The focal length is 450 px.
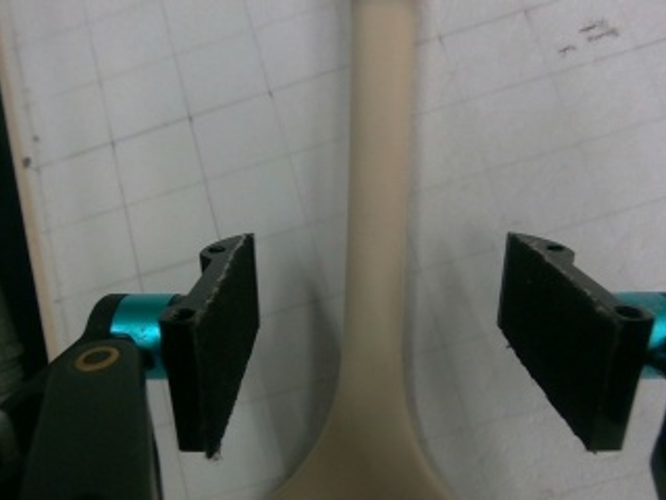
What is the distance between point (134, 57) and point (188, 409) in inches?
4.14

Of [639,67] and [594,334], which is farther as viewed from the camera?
[639,67]

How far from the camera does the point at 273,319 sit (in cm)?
11.3

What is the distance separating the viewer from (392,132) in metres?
0.114

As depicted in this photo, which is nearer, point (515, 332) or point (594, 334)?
point (594, 334)

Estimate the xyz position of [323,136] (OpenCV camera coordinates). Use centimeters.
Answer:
(-0.2, -3.0, 11.8)

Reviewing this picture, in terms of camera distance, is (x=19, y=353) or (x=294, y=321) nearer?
(x=294, y=321)

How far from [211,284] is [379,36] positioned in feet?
0.270

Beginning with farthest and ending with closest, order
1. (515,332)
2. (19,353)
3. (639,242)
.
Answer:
(19,353), (639,242), (515,332)

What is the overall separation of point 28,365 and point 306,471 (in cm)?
13.3

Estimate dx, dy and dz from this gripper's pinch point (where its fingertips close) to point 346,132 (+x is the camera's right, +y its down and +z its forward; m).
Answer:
(-0.005, -0.037, 0.006)

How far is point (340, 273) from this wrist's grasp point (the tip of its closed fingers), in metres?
0.007

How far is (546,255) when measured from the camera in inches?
3.00

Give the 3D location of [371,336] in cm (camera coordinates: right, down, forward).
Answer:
(0.9, 2.1, 10.8)

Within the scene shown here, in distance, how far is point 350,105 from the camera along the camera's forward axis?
11.9cm

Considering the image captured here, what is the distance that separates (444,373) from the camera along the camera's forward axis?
10.7cm

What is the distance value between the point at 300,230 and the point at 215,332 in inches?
1.93

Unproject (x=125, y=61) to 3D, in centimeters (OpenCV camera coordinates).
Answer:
(-5.9, -5.4, 12.8)

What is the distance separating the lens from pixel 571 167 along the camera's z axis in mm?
111

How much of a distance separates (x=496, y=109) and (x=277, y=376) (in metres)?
0.087

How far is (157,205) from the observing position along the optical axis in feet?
0.395

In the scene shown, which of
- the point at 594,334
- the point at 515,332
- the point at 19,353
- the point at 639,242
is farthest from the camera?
the point at 19,353

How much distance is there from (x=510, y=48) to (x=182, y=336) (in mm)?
107

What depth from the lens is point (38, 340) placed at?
173 millimetres

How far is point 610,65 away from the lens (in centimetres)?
11.4

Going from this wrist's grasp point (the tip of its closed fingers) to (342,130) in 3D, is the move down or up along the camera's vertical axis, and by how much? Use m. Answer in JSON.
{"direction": "up", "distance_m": 0.038}

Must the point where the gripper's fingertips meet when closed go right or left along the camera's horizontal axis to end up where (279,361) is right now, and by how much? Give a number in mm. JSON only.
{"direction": "left", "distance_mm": 22}
